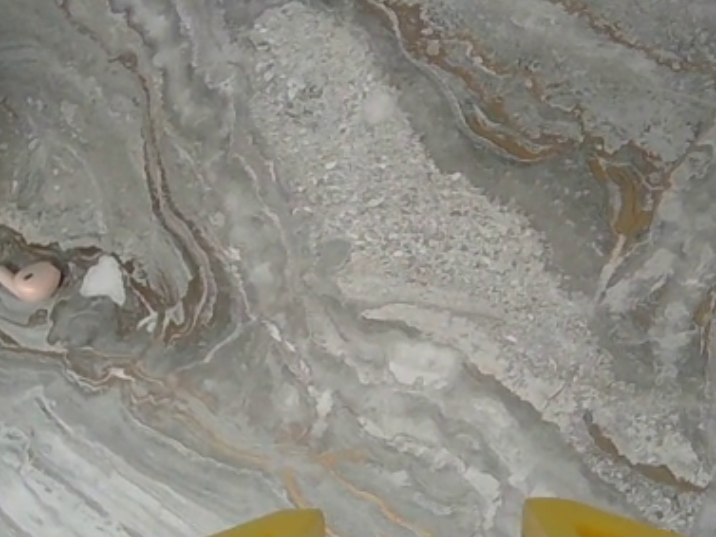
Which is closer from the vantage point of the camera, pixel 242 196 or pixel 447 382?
pixel 447 382

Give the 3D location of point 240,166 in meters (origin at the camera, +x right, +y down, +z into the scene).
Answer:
(-0.044, -0.039, 0.284)

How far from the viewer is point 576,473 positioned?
0.225m

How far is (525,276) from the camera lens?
0.239 m

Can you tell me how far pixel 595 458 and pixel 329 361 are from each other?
9.4cm

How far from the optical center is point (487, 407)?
23.8 centimetres

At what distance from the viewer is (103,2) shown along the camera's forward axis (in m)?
0.319

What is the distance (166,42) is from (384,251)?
130 millimetres

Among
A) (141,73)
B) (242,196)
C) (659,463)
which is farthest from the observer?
(141,73)

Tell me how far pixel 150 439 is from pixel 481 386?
0.413ft

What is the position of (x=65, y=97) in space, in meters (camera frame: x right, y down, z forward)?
(-0.122, -0.072, 0.319)

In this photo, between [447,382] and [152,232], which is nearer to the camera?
[447,382]

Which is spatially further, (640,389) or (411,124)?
(411,124)

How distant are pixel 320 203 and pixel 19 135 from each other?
0.476ft

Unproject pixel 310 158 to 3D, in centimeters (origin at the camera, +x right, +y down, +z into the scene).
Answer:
(-1.7, -4.0, 27.3)

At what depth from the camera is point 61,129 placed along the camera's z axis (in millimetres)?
317

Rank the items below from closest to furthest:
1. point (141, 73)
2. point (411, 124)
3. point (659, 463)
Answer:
point (659, 463), point (411, 124), point (141, 73)

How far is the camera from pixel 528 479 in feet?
0.754

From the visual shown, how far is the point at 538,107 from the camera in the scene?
0.245 metres

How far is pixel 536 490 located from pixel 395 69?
0.152 meters

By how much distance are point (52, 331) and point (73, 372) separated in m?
0.020

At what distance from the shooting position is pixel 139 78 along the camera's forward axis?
0.306 metres

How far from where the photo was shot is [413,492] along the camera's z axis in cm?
24.3
